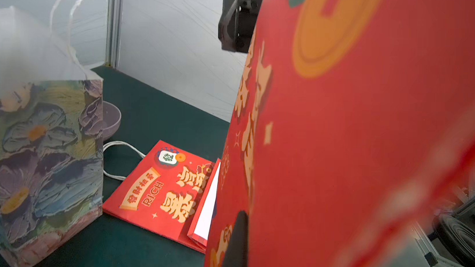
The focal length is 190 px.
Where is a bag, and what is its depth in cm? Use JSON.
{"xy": [38, 95], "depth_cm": 19.4}
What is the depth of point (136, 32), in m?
0.721
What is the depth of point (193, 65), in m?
0.742
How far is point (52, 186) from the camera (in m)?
0.246
